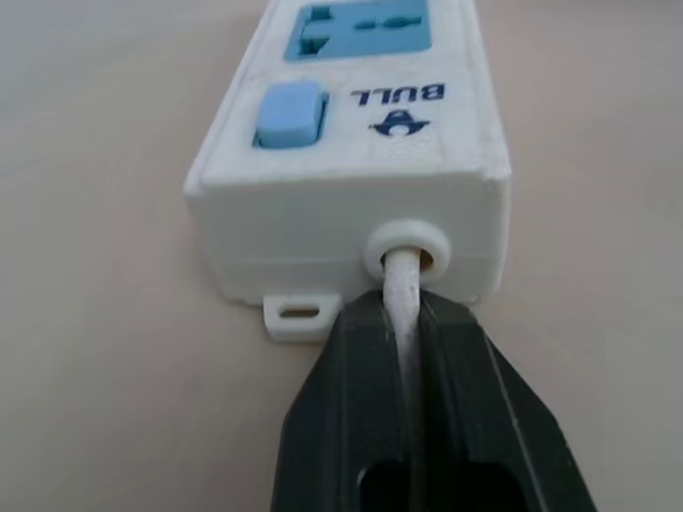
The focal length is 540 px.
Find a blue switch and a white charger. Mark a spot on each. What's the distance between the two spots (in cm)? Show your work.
Blue switch: pixel (292, 109), depth ~ 9.6 cm
White charger: pixel (352, 150), depth ~ 9.1 cm
Gap in the image plane ~ 1.4 cm
Depth gap = 9.6 - 9.1 = 0.5 cm
Total distance = sqrt(gap in the image plane**2 + depth gap**2) = sqrt(1.4**2 + 0.5**2) = 1.5 cm
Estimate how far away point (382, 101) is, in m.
0.102
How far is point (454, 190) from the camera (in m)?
0.088
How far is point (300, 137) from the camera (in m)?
0.093
